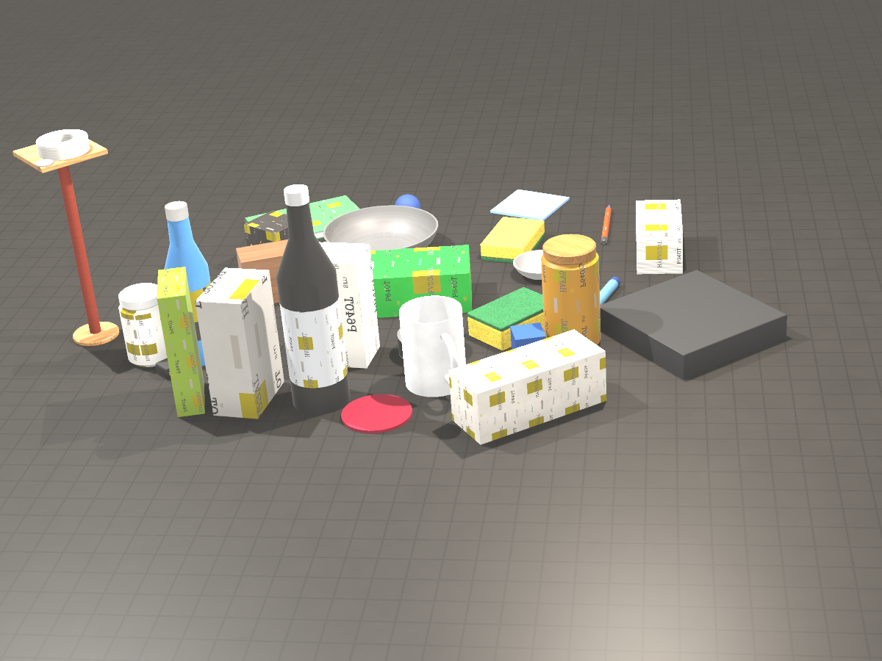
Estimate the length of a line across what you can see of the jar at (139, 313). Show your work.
True size ≈ 11.5 cm
Edge pixels: (136, 284), (147, 366)
Size in pixels = √((147 - 136)² + (366 - 284)²) = 83 px
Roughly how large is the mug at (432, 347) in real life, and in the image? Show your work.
True size ≈ 13.5 cm
Edge pixels: (429, 296), (436, 396)
Size in pixels = √((436 - 429)² + (396 - 296)²) = 100 px
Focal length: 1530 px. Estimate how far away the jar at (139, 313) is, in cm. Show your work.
Distance = focal length · true size / size in pixels = 1530 · 11.5 / 83 = 212.0 cm
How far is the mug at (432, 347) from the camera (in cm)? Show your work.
Distance = focal length · true size / size in pixels = 1530 · 13.5 / 100 = 206.6 cm
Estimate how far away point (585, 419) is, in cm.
192.9
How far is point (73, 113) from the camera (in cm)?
315.2
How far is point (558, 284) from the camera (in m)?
2.033
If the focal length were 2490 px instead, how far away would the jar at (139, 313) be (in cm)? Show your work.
Distance = focal length · true size / size in pixels = 2490 · 11.5 / 83 = 345.0 cm
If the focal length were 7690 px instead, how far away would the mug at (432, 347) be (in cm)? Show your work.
Distance = focal length · true size / size in pixels = 7690 · 13.5 / 100 = 1038.2 cm
